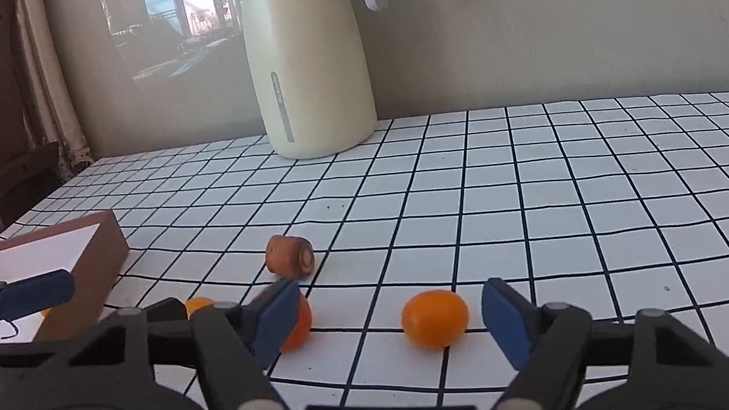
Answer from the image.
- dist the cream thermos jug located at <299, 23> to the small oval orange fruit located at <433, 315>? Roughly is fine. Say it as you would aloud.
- three hundred thirty-four millimetres
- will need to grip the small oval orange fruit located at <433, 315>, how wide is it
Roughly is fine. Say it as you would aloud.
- thirty-three millimetres
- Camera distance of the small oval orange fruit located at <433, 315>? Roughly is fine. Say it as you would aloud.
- two hundred six millimetres
